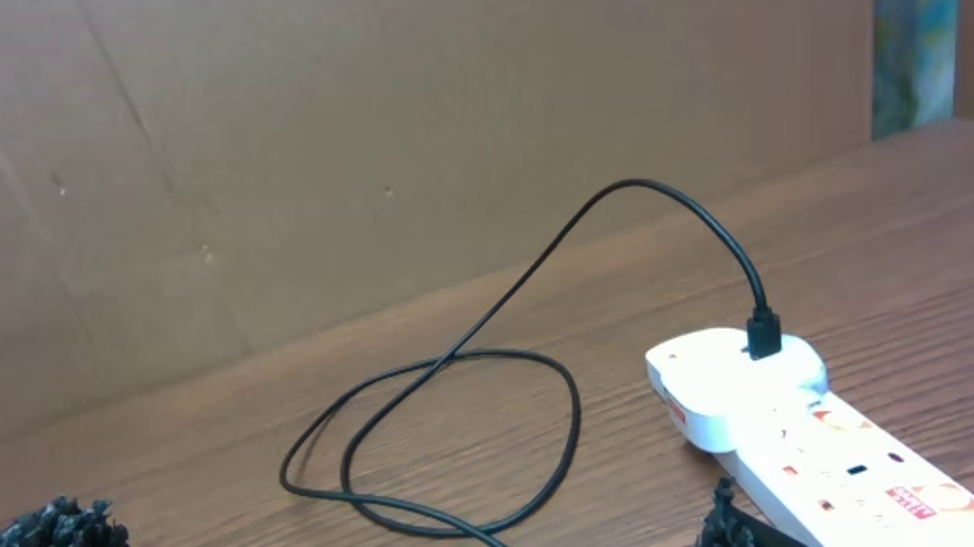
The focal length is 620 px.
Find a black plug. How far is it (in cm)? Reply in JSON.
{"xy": [763, 331], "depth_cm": 29.0}
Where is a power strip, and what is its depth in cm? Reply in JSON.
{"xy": [848, 491], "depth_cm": 25.3}
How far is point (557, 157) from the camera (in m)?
0.59
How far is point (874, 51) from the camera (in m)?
0.57
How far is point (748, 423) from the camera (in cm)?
28.5
